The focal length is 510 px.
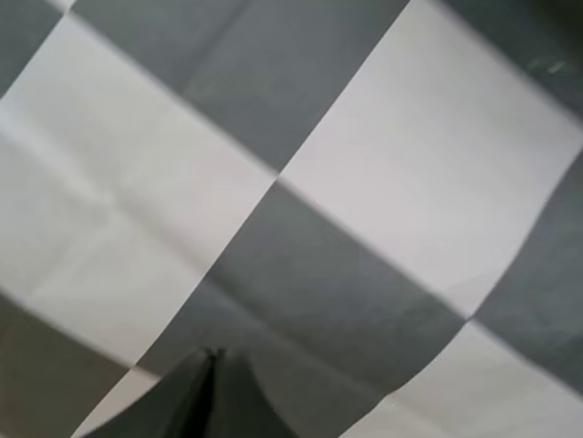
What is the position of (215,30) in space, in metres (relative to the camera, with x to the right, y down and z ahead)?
(-0.046, -0.112, 0.303)

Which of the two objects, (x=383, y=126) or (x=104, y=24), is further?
(x=383, y=126)

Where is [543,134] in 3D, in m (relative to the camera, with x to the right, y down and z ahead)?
(0.165, -0.056, 0.337)

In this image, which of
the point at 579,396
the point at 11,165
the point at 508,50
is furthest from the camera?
the point at 579,396

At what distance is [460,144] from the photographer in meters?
0.331

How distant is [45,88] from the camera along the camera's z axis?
29.1cm

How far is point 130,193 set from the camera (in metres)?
0.308

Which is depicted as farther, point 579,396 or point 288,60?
point 579,396

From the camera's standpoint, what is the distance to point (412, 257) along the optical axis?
333 millimetres

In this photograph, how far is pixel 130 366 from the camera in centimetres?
33.1

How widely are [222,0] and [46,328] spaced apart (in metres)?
0.232

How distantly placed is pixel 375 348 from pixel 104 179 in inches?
8.13

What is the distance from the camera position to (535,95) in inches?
13.13

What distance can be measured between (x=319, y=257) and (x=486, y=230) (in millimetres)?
113

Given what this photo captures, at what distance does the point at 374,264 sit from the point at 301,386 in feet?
0.325

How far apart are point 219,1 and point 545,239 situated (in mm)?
260

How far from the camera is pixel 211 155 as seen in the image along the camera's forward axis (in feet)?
1.025

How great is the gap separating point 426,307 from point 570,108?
161 mm

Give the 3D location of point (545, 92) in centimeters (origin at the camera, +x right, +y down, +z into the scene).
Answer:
(16.5, -8.2, 33.4)

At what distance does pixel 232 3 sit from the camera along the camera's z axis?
30.3 cm

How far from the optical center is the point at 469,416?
14.54 inches

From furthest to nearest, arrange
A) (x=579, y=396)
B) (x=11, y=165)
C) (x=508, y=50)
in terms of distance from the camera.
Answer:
(x=579, y=396), (x=508, y=50), (x=11, y=165)

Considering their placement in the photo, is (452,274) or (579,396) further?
(579,396)
